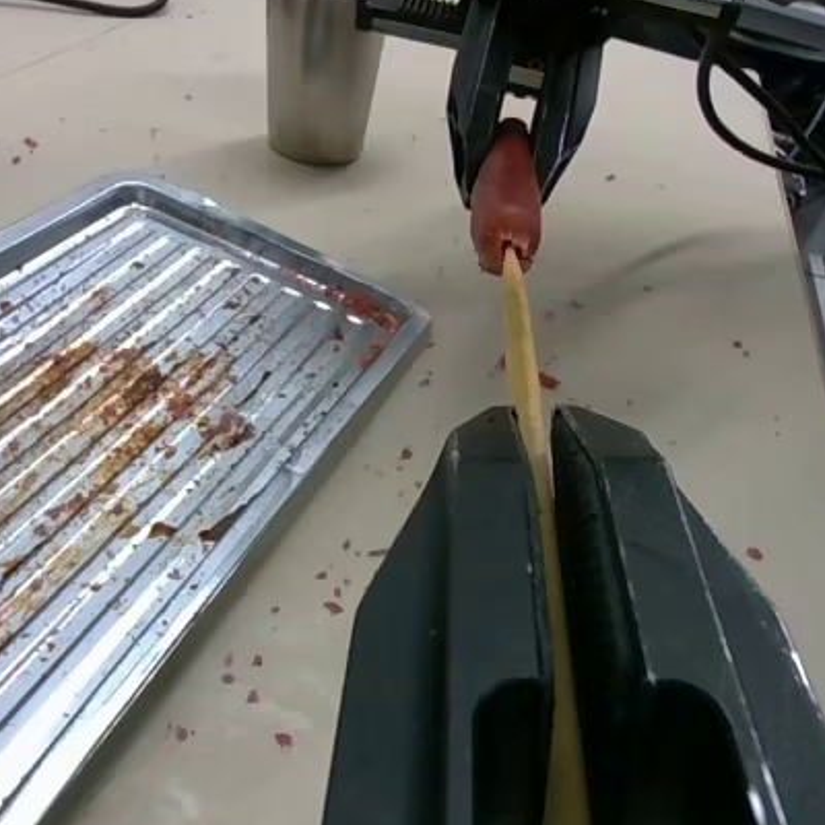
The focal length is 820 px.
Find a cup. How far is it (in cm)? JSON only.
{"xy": [320, 58], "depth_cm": 36.2}
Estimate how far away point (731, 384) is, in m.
0.304
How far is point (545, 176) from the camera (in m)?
0.214
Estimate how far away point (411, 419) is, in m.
0.257
